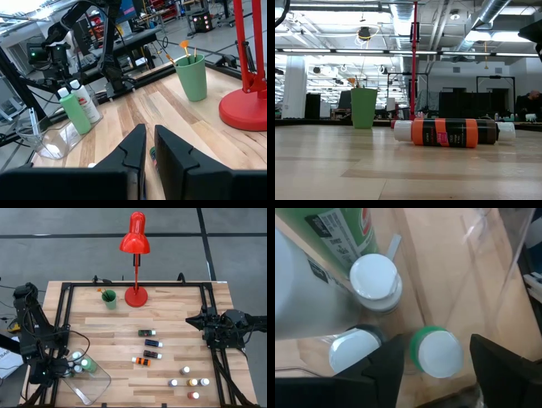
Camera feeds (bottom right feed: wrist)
Estimate the straight-line distance from the gripper tips to the tall white bottle at pixel (296, 291). -> 77 mm
